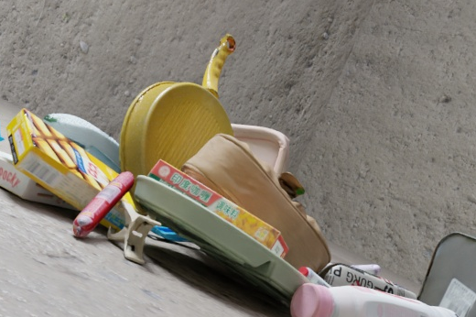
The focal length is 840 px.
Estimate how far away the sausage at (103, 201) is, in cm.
79.2
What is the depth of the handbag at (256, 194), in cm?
100.4
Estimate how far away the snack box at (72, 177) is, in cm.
85.1
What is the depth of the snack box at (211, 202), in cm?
89.8
